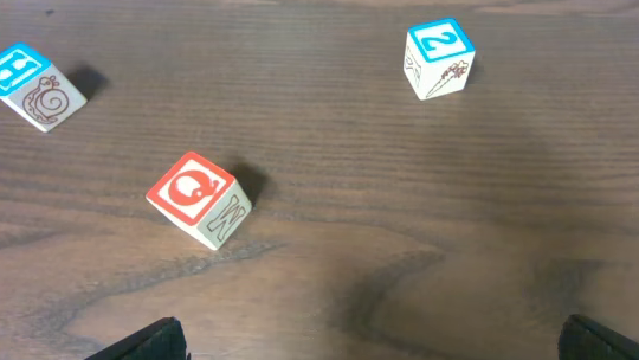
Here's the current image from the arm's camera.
Query: If this image were projected onto a thin translucent screen, which side of the block located at (198,195) would the cube located at (439,51) seem to be on, right or left, to someone standing beside the projector?
Result: right
Query: In a Cartesian frame with y pointing up over the image, would subtracting the y of the block located at (198,195) from the y of the cube located at (439,51) give a negative or positive number?
Result: positive
Query: Which side of the cube located at (439,51) is the midpoint between the block located at (198,195) and the cube located at (439,51), left or right?
Result: left
Query: Scanning this photo from bottom to top, which do you reach first, the block located at (198,195) or the cube located at (439,51)?
Result: the block
